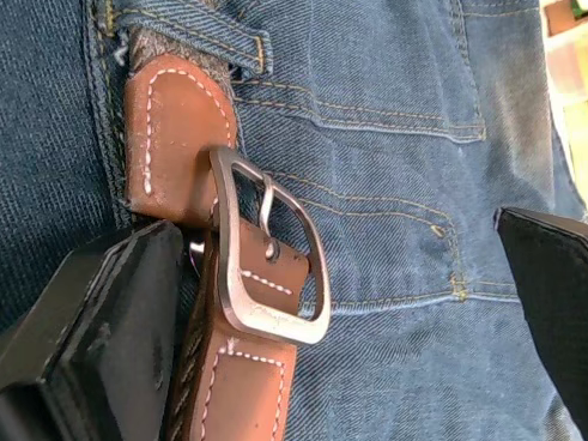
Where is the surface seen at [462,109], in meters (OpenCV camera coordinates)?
(0.096, -0.063, 0.264)

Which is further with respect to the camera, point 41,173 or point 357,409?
point 357,409

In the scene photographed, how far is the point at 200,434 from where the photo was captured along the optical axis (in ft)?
0.29

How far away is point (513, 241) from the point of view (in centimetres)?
9.7

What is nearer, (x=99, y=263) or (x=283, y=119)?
(x=99, y=263)

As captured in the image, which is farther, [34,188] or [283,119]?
[283,119]

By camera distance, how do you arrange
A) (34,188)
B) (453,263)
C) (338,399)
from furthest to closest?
(453,263)
(338,399)
(34,188)

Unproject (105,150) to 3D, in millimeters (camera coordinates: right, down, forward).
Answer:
(-41, -15, 103)

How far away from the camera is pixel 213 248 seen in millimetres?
98

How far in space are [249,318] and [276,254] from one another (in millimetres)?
22

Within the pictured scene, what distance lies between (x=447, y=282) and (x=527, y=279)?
129 mm

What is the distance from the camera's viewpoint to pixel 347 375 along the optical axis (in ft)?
0.51

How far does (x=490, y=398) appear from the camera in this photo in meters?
0.24

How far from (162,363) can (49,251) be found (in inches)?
1.29

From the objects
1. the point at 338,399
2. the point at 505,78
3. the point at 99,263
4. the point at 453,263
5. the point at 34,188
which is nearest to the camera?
the point at 99,263

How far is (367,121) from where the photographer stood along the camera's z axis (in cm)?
18.7

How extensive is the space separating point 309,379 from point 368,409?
3.4 centimetres

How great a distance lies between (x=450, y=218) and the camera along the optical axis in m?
0.23

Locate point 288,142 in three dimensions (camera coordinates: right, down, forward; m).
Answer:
(-0.002, -0.025, 0.150)

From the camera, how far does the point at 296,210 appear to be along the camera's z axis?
133 millimetres

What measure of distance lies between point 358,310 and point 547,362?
83 millimetres

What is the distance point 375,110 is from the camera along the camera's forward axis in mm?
194

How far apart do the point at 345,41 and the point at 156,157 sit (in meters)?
0.12
